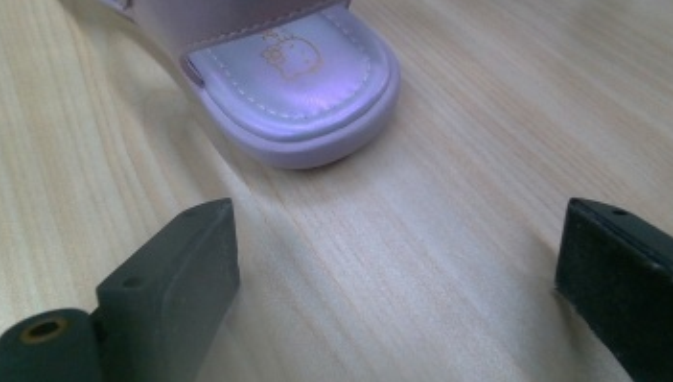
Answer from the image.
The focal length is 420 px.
Q: Along the viewing direction, how far away is pixel [194, 83]?
A: 5 in
Q: When you look at this photo, can you tell me which of the two, pixel [604, 75] or pixel [367, 361], is positioned farther away from the camera that took it?
A: Pixel [604, 75]
Q: Please tell me whether pixel [413, 47] or pixel [461, 290] is farther from the camera.
A: Pixel [413, 47]
Q: How far is pixel [194, 83] away from pixel [461, 290]?
A: 4 in
Q: How far is pixel [643, 91] from where the picture was taken?
A: 5 in
Q: Can you tell how far pixel [303, 47] is from the camera?
A: 5 in
